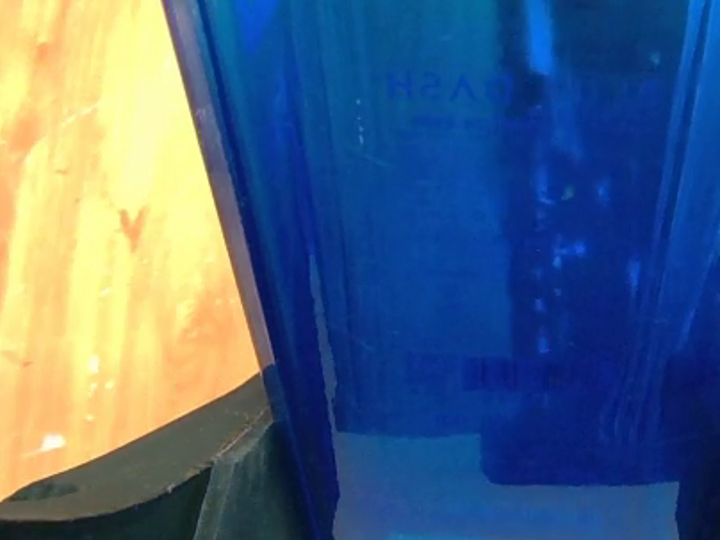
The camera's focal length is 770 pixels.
Tell me the distance from the viewpoint to the spot at <227, 120>. (in inches) Digits only.
3.1
What's the depth of the spot at <665, 223> in this frame? (in inches) Digits only.
3.0
Let me know the depth of the spot at <175, 357>. (in inches) Digits only.
17.1
